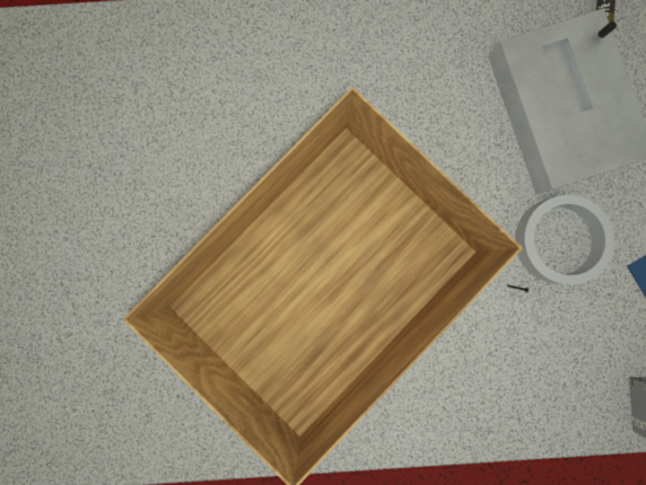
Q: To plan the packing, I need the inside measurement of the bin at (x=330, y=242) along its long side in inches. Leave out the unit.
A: 11.0
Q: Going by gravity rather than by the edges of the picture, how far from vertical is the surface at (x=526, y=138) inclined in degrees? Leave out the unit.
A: 0
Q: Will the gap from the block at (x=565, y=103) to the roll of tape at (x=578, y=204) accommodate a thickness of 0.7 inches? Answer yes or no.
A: No
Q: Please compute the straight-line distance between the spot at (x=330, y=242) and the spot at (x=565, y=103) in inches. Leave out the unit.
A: 11.6
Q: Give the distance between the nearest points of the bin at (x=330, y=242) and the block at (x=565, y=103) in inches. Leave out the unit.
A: 3.6
